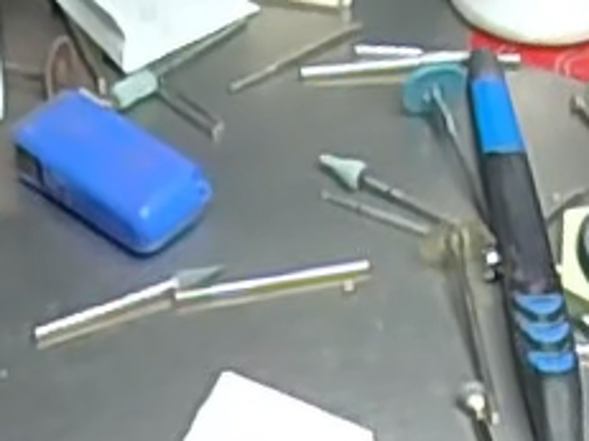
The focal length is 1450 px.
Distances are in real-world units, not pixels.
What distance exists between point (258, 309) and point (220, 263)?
0.016 m

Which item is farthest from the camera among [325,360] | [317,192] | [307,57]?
[307,57]

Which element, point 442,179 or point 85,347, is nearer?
point 85,347

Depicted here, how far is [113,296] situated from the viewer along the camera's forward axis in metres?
0.321

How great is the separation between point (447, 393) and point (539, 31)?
0.118 meters

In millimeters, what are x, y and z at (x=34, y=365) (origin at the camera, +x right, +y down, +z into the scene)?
(-54, 30, 306)

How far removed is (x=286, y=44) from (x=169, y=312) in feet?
0.312

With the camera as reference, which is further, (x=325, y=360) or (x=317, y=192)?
(x=317, y=192)

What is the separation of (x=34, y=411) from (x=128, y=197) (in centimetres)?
5.2

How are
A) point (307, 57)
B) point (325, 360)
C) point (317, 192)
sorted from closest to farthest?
1. point (325, 360)
2. point (317, 192)
3. point (307, 57)

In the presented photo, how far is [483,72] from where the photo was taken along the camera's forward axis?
14.24 inches

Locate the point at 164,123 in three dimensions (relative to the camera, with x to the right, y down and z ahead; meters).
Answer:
(-0.032, -0.024, 0.357)

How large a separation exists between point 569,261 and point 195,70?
11.1cm

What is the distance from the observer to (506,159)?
1.110 ft

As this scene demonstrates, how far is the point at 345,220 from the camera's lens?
334 millimetres

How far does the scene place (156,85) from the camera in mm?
362

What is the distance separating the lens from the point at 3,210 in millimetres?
337

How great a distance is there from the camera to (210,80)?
1.206 feet

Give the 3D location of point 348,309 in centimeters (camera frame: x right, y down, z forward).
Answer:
(1.2, 1.9, 31.7)

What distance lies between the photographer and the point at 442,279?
0.321 meters

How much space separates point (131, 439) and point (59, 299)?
0.042 meters

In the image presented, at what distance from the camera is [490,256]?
321mm

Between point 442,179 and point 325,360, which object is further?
point 442,179
